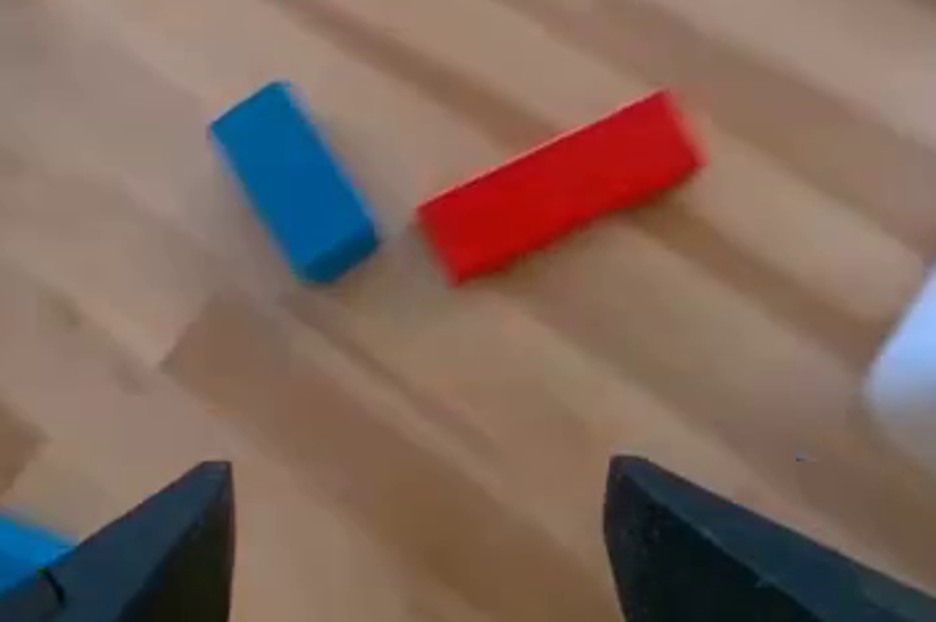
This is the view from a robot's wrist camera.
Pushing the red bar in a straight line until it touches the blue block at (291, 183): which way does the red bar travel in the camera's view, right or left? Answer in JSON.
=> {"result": "left"}
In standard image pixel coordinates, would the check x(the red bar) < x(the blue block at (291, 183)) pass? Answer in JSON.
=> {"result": "no"}
